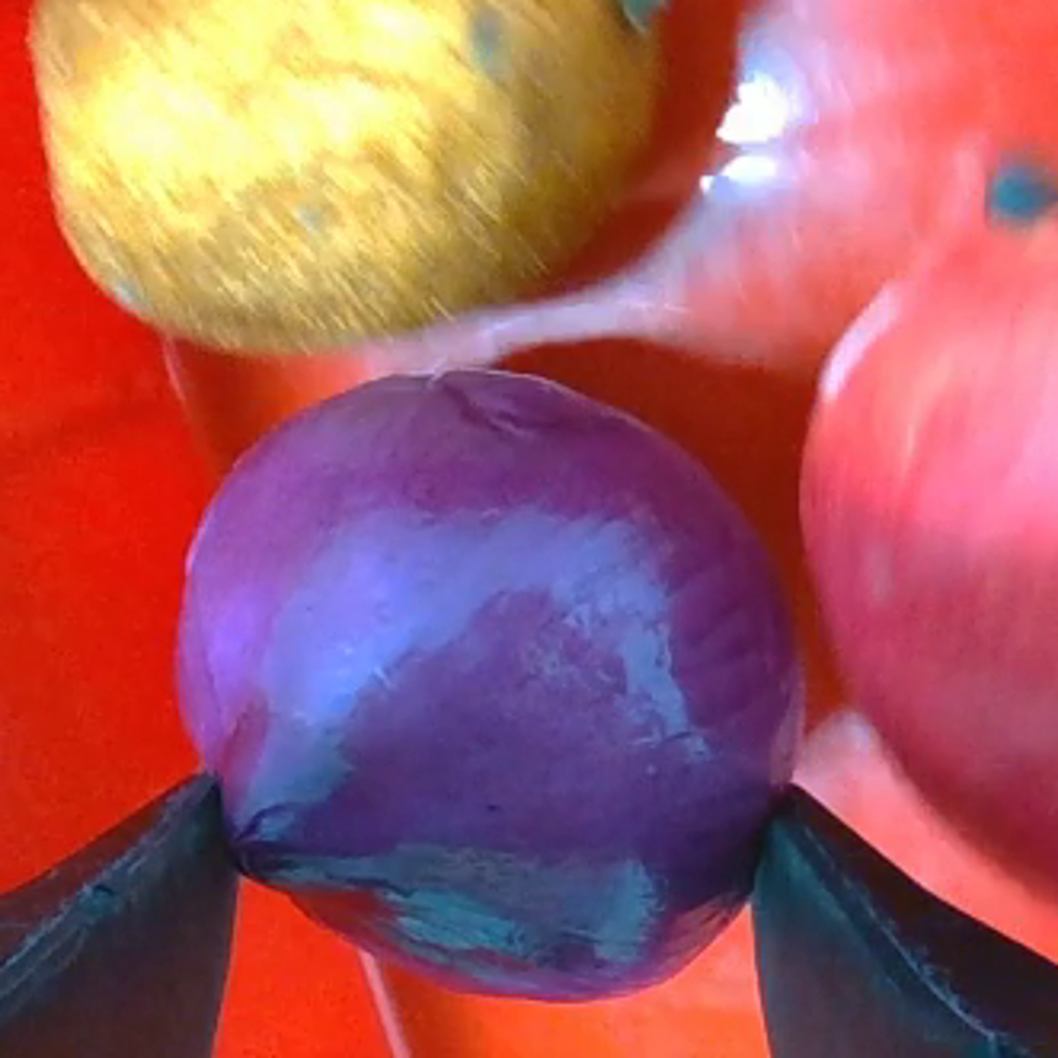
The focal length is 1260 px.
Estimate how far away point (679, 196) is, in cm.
15.0
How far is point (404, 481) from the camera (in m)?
0.117
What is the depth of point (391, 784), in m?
0.114
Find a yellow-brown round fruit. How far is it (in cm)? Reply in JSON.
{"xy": [343, 116], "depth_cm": 11.7}
